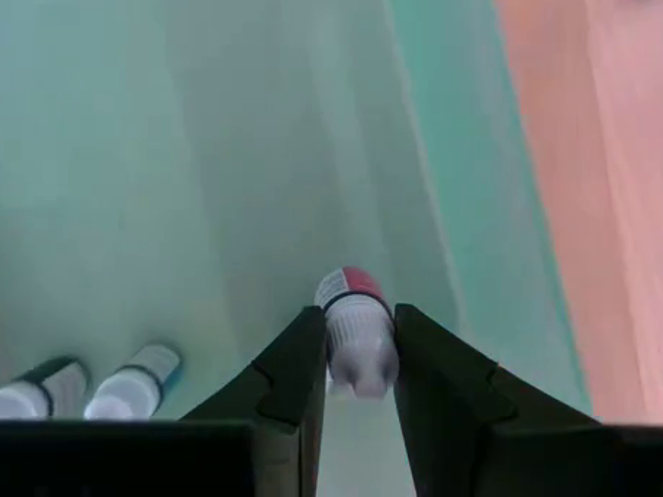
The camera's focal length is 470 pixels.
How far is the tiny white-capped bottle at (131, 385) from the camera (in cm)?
14.2
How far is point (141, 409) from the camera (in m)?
0.136
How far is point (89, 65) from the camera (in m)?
0.163
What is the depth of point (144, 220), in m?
0.167
